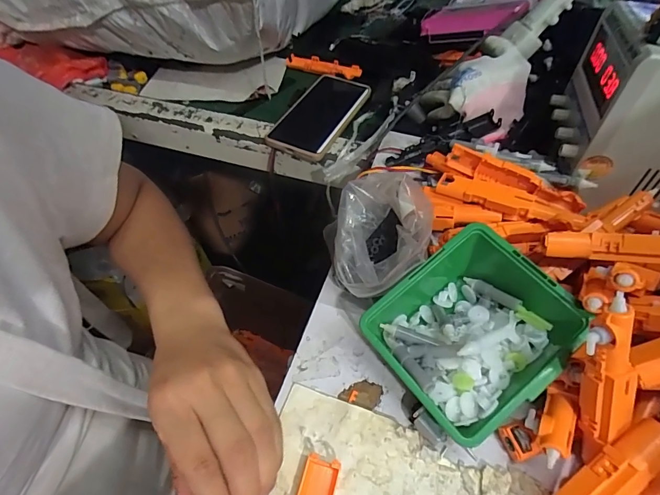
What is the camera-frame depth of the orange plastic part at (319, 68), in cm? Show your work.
Edges: (286, 58), (361, 74)
True size parallel to the image plane ≈ 11.9 cm
Size in the image = √((361 − 286)² + (74 − 58)²) = 77 px
Focal length ≈ 400 px
Depth = focal length × true size / size in the image = 400 × 11.9 / 77 = 61.8 cm
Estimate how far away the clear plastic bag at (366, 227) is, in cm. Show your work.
Edges: (379, 171), (378, 295)
True size parallel to the image plane ≈ 10.4 cm
Size in the image = √((379 − 378)² + (295 − 171)²) = 124 px
Depth = focal length × true size / size in the image = 400 × 10.4 / 124 = 33.5 cm
